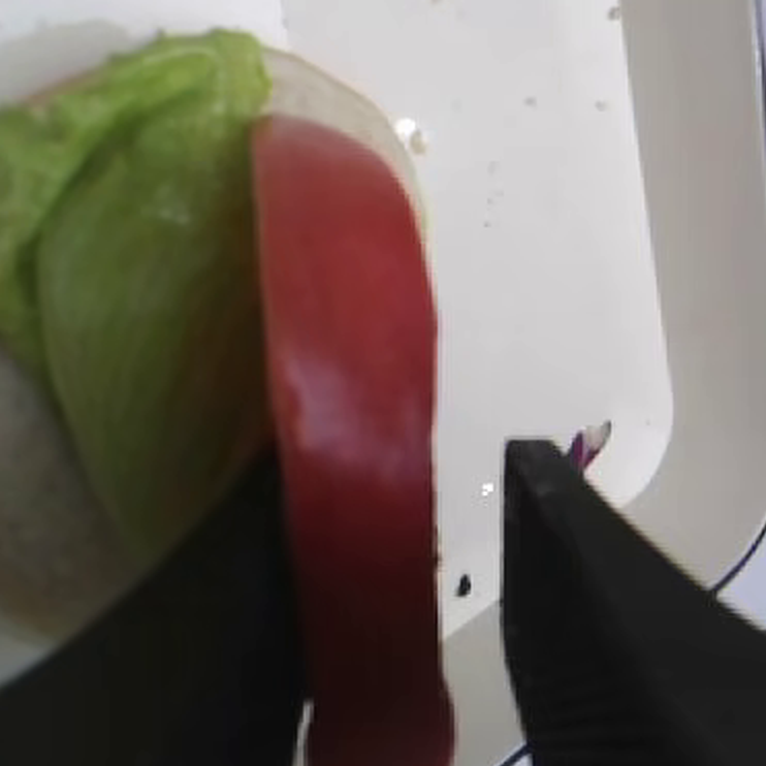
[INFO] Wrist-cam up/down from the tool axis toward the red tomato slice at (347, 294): Up.
